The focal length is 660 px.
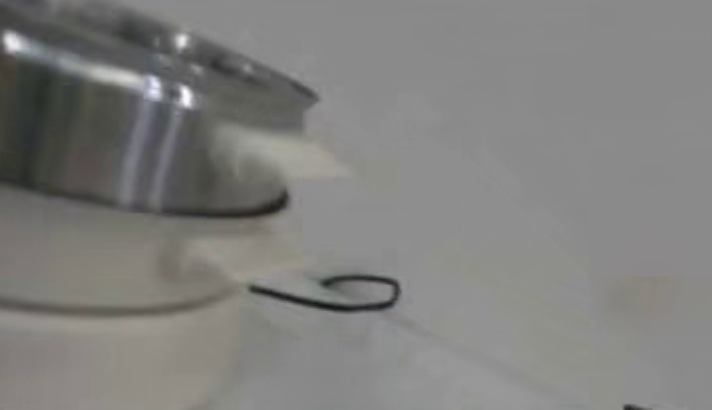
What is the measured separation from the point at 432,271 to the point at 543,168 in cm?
16.3

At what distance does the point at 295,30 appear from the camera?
2.625 feet

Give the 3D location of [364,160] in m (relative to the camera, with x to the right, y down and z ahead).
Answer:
(0.012, -0.049, 0.747)

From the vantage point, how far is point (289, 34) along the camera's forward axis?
80.3cm

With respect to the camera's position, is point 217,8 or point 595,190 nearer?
point 595,190

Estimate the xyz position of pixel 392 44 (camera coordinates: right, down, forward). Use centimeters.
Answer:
(4.4, -17.6, 75.3)

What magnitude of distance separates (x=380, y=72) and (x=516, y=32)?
0.157m

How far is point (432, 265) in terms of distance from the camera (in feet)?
2.333

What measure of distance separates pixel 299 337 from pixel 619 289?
0.319m

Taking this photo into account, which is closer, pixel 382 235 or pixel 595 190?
pixel 595 190

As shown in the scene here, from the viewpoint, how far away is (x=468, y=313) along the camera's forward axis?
69.4cm

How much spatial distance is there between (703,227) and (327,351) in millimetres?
380

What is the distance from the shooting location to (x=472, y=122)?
698mm

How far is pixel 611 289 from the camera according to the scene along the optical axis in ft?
2.071

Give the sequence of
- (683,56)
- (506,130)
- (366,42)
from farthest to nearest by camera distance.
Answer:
1. (366,42)
2. (506,130)
3. (683,56)

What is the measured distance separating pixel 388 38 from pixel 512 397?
1.365 ft

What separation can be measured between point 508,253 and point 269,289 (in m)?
0.245

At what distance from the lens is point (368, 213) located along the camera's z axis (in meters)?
0.744

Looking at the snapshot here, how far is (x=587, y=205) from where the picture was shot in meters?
0.642

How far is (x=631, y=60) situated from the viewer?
2.056ft

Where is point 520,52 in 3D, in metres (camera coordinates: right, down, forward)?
(0.171, -0.157, 0.678)

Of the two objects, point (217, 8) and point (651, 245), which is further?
point (217, 8)

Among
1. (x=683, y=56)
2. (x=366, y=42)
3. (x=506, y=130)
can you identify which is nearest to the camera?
(x=683, y=56)
